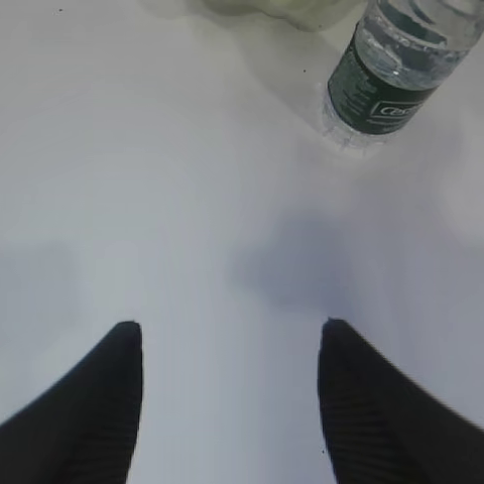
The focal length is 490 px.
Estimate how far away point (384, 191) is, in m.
0.348
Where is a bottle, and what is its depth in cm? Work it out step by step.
Location: (408, 44)
Endpoints: (358, 23), (434, 88)
Size in the image = sqrt((434 - 358)^2 + (88 - 23)^2) = 100 px
Real size ≈ 5.6 cm
Distance from the camera = focal length * real size / size in the image = 490 * 5.6 / 100 = 27.4 cm
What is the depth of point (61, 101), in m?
0.349
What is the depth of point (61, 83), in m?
0.353
